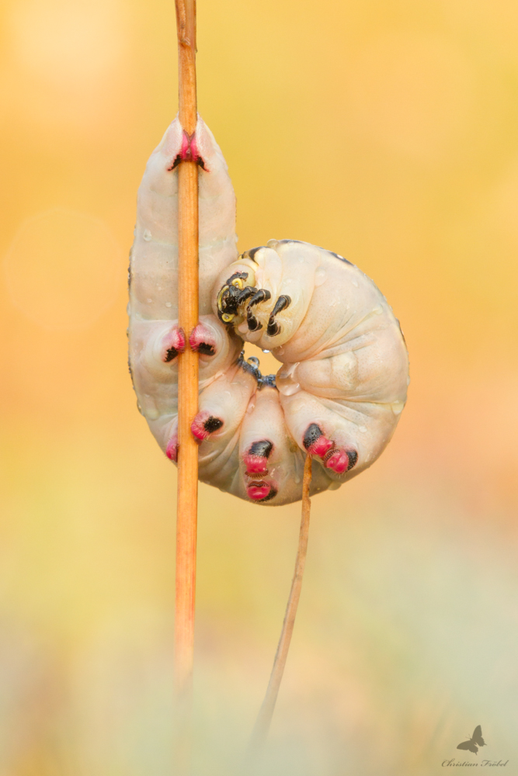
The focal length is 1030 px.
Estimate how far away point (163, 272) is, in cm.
10.3
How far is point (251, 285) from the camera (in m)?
0.103
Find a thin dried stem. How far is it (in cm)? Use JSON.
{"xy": [286, 625], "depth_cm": 9.8}
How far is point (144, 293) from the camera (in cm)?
10.5
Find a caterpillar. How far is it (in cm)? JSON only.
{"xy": [271, 316], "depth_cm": 10.3}
